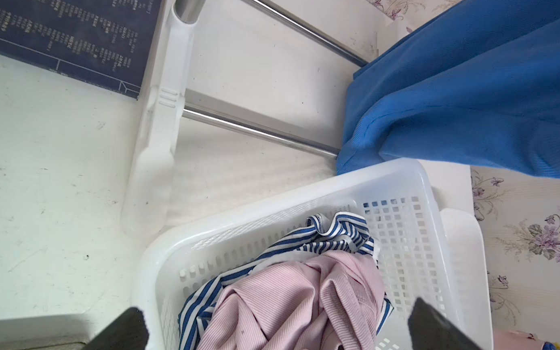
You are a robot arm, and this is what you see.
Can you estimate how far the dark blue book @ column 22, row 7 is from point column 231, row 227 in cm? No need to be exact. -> ~25 cm
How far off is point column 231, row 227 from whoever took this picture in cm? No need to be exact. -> ~20 cm
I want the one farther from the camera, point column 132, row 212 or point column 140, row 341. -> point column 132, row 212
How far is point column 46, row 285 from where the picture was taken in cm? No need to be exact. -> ~22 cm
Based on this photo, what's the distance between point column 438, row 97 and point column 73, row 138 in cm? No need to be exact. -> ~32 cm
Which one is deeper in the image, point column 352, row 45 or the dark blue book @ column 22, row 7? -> point column 352, row 45
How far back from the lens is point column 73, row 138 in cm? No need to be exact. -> ~24 cm
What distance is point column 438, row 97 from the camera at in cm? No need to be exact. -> ~23 cm
